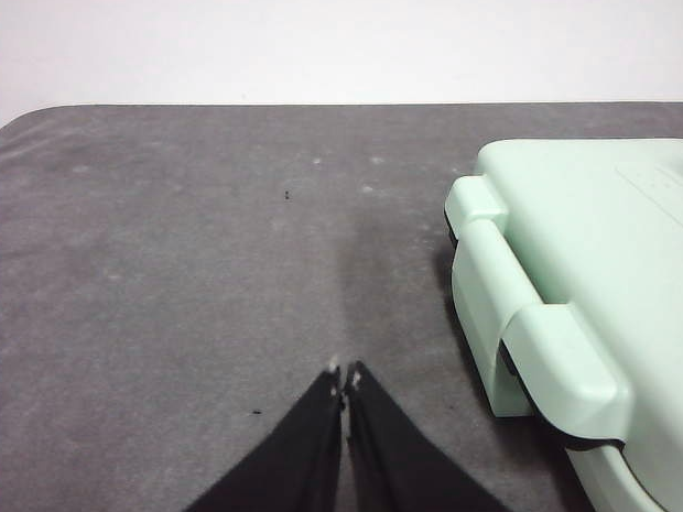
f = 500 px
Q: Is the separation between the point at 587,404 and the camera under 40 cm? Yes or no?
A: yes
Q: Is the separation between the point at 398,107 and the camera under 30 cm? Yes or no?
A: no
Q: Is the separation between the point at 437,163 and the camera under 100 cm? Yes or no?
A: yes
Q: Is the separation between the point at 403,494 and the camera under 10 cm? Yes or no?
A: yes
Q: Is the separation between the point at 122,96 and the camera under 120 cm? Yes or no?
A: yes
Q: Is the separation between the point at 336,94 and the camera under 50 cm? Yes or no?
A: no
